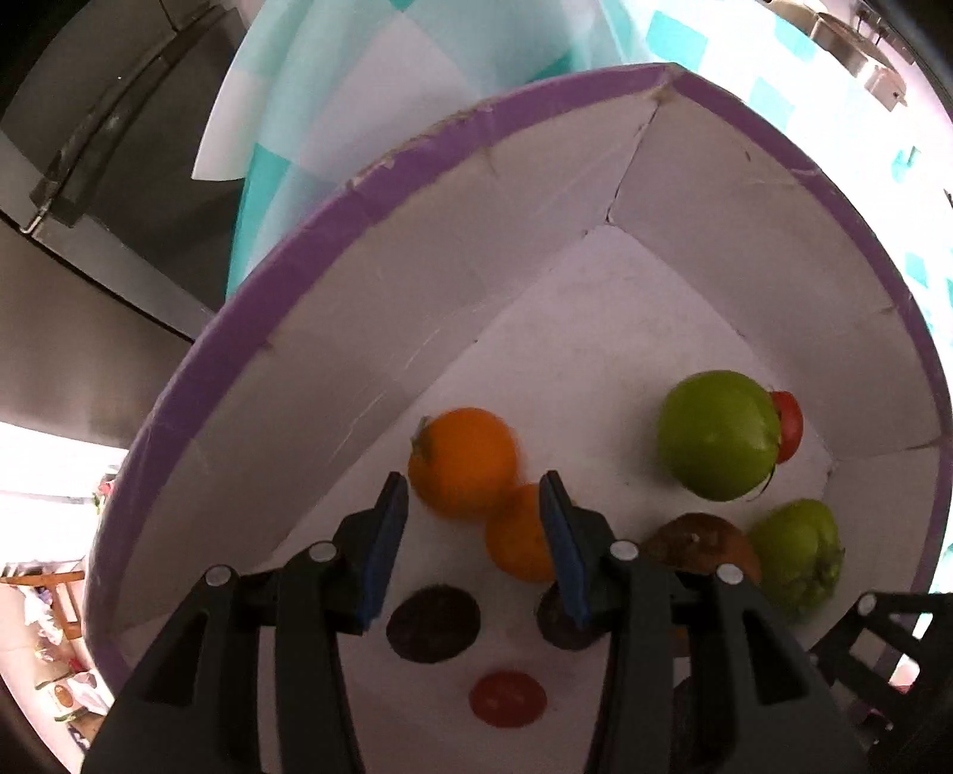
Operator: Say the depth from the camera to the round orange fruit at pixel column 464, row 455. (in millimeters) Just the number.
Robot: 130
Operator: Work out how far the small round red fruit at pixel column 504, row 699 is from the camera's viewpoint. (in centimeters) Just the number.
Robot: 11.9
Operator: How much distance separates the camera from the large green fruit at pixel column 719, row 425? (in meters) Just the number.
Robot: 0.117
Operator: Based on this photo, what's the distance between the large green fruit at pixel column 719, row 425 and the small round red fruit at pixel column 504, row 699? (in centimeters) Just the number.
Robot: 14.6
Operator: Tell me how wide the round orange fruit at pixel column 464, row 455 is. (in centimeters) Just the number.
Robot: 4.3
